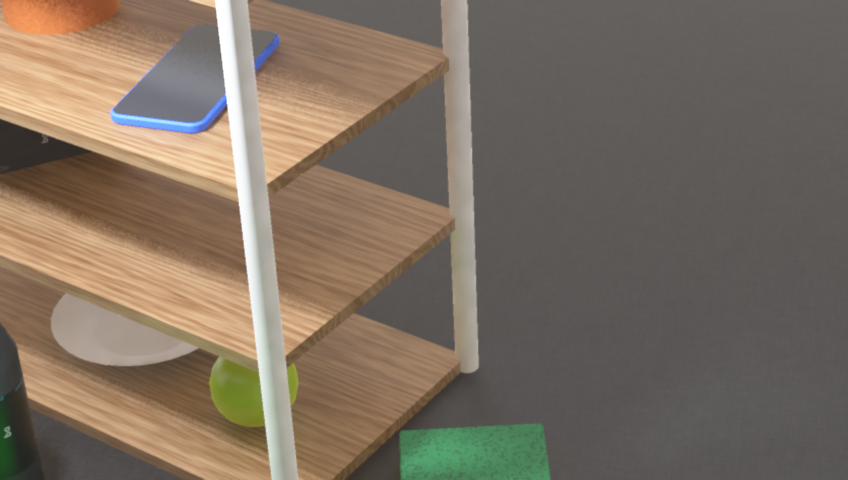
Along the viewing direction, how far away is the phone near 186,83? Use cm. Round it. 129
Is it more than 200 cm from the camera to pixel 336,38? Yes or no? No.
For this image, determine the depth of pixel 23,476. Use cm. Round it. 134
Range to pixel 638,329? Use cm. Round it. 153
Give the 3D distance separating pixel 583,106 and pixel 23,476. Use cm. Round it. 80
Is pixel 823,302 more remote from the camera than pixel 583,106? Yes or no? No.
